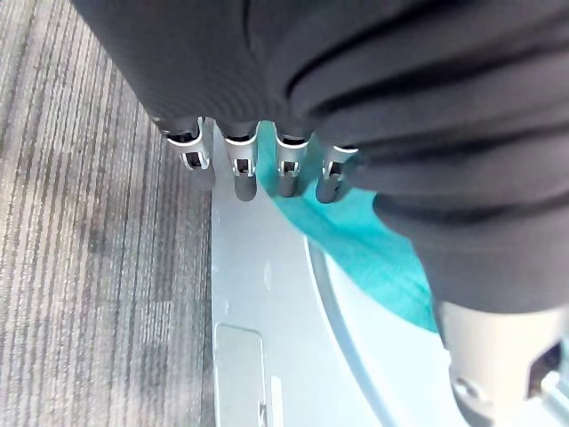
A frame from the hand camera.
[request] Is the distance from the camera to point (130, 223) greater than the distance to point (316, 337)? True or false?
[reply] True.
[request] Say whether the teal cloth near (355, 240) is located less than 30 cm from the camera that shot this. True or false?
[reply] True.
[request] how far apart point (84, 140) and the teal cloth near (355, 240)
[reply] 29.7 cm.
[request] Of point (84, 140) and point (399, 384), which is a longer way from the camera?
[reply] Point (84, 140).
[request] need distance point (100, 334) to point (316, 337)
[reply] 22.3 cm.
[request] What is the depth value of point (300, 21)?
[reply] 5.0 cm.
[request] Work out how far point (100, 334) is from the camera's viewpoint.
[reply] 26.8 cm.
